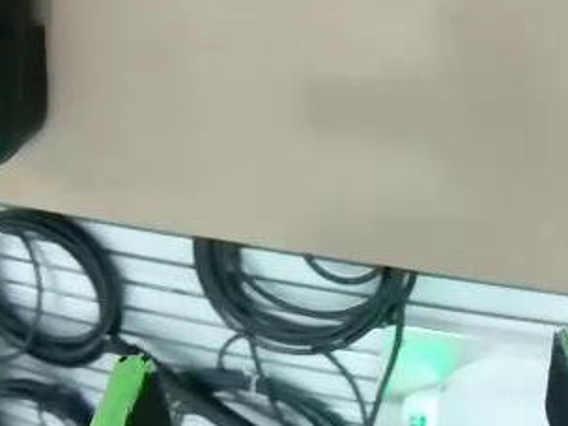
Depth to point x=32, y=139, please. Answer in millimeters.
Close to 390 millimeters.
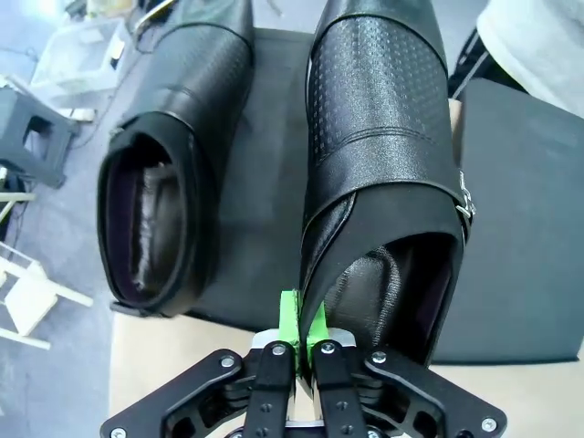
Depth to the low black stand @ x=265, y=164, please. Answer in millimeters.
Close to 255 millimeters.
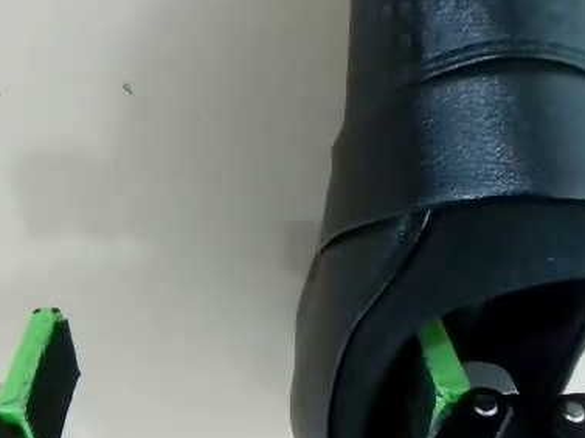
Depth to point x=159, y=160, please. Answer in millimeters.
Close to 175 millimeters.
